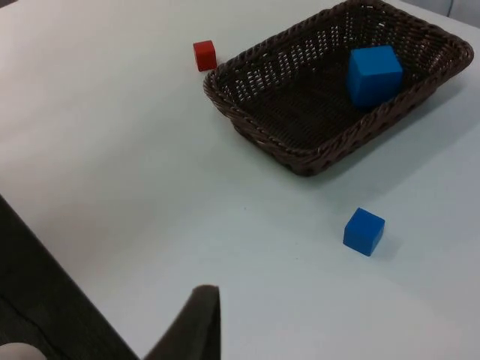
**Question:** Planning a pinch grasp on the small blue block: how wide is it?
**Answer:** Approx. 1.3in.

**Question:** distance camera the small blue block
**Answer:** Approx. 16.8in.

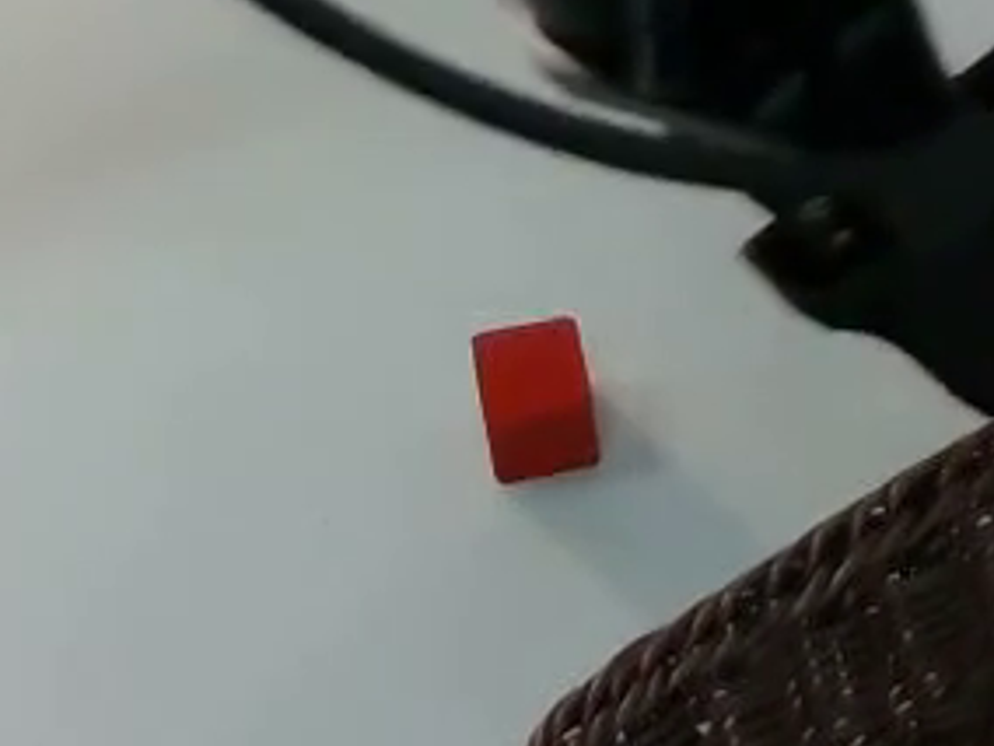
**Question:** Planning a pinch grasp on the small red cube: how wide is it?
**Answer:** Approx. 1.2in.

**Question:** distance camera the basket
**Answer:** Approx. 19.5in.

